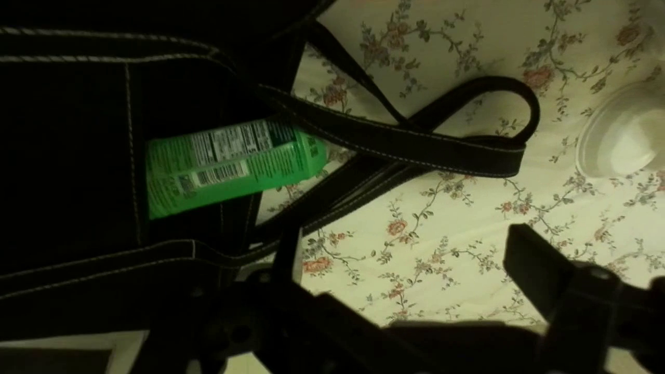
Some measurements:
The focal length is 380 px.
Operator: Can the camera see the bag right now? (Y/N)
Robot: Y.
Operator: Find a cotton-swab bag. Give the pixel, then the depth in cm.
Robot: I can't spot any cotton-swab bag.
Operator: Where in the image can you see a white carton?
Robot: I can't find the white carton in this picture.
Operator: Which one's nearer, the green carton or the point at <451, 44>? Answer in a sentence.
Robot: Comparing the green carton and the point at <451, 44>, the smaller distance from the camera belongs to the green carton.
